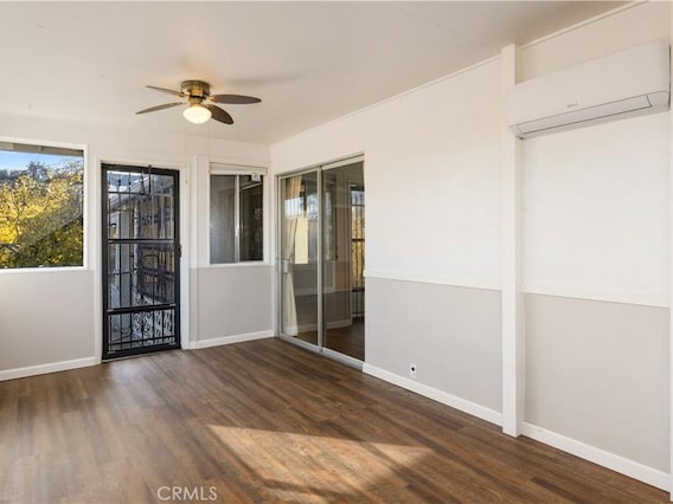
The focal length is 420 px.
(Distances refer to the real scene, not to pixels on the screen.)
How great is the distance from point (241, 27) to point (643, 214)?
255 cm

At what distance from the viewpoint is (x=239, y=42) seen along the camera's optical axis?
8.84 feet

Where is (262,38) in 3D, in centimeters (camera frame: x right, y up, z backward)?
(-47, 136, -265)

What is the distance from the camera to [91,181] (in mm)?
4472

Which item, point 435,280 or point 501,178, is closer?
point 501,178

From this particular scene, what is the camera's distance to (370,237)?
4163mm

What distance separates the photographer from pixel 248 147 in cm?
550

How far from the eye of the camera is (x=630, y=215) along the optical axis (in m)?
2.32

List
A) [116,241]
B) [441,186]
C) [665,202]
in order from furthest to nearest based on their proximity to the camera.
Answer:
[116,241] > [441,186] > [665,202]

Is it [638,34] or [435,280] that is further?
[435,280]

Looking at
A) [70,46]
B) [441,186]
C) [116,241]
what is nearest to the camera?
[70,46]

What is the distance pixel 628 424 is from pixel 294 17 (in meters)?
3.00

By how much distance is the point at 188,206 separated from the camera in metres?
5.11

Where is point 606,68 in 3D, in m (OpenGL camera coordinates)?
(1.45, 0.99, -2.23)

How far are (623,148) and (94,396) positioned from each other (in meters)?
4.31

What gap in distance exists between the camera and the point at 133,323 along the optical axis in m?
4.90

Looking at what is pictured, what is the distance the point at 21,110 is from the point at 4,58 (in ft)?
4.36

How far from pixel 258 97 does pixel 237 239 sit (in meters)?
2.23

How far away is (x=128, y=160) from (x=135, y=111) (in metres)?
0.76

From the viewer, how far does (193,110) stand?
324 centimetres

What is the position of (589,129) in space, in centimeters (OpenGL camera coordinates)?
(151, 73, -248)

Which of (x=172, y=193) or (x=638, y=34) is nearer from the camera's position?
(x=638, y=34)

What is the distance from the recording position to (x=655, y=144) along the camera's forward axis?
2.22 metres
